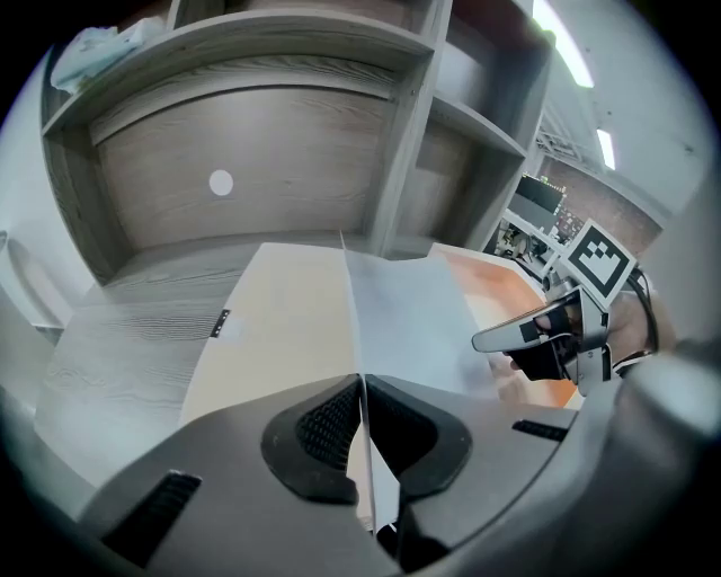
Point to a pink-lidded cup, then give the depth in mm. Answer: Not in view.
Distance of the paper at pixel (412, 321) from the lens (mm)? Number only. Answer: 208
